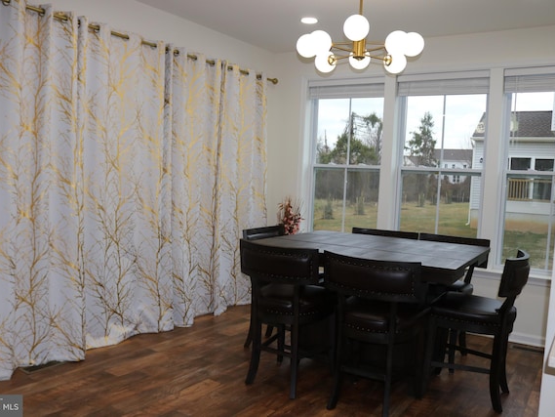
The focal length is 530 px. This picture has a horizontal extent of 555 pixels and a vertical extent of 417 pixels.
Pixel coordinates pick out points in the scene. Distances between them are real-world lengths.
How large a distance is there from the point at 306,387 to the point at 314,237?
1205 millimetres

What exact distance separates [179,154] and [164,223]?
596 millimetres

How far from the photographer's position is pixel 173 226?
4.46 metres

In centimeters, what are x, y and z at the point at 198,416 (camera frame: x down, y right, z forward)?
(113, -43, 286)

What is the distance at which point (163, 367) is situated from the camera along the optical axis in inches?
139

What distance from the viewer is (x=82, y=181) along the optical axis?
11.9 ft

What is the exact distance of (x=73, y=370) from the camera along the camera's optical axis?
11.2ft

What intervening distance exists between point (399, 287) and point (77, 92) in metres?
2.47

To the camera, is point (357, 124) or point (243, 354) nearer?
point (243, 354)

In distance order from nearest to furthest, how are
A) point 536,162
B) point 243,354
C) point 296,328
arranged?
point 296,328 → point 243,354 → point 536,162

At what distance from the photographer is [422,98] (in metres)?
5.07

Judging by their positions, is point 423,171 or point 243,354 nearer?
point 243,354

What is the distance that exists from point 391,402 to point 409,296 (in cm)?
78

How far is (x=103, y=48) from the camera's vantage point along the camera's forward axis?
3756 millimetres

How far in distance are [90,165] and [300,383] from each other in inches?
83.3

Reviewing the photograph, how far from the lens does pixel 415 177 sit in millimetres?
5129

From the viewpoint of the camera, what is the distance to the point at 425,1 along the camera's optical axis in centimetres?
385

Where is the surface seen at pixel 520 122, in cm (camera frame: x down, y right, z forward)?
(-74, 210, 460)

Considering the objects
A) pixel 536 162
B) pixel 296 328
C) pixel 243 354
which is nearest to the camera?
pixel 296 328

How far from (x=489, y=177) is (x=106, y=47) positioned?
333cm

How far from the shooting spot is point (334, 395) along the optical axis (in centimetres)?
306

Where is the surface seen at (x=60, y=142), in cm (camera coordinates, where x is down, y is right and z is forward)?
(-44, -145, 350)
